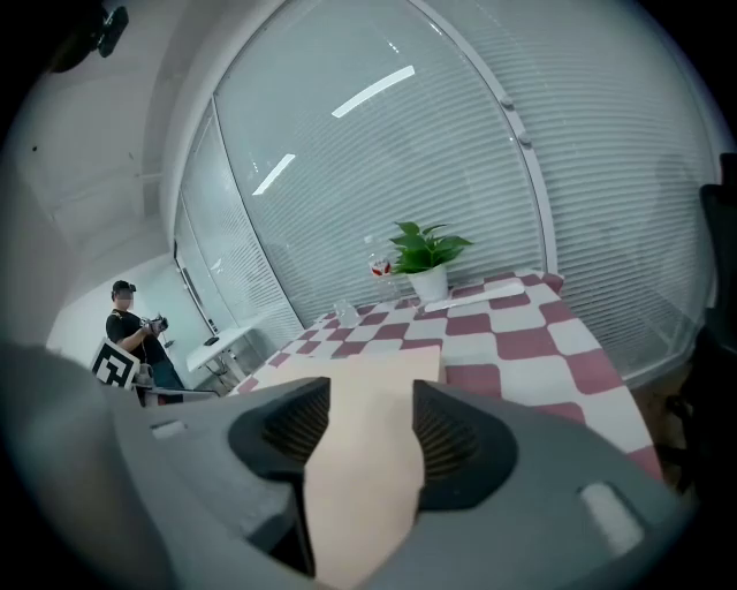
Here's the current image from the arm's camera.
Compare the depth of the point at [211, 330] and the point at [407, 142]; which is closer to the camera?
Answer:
The point at [407, 142]
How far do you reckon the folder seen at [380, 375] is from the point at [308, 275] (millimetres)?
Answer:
657 millimeters
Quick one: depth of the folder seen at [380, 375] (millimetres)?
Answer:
201 millimeters
